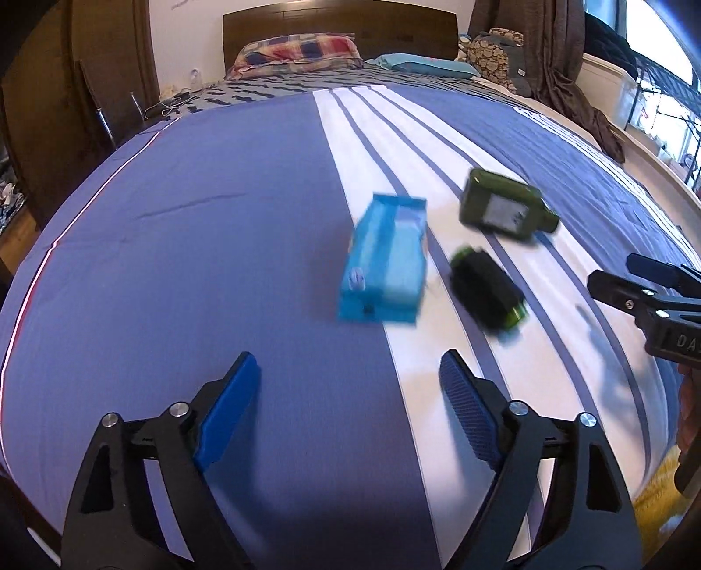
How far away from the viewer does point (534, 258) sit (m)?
0.166 m
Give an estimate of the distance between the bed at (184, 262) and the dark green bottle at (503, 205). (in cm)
23.0 cm
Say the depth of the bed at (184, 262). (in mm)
166 mm
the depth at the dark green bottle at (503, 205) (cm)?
16.5 cm
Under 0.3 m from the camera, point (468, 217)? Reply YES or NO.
YES
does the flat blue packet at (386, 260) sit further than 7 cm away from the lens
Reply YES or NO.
YES
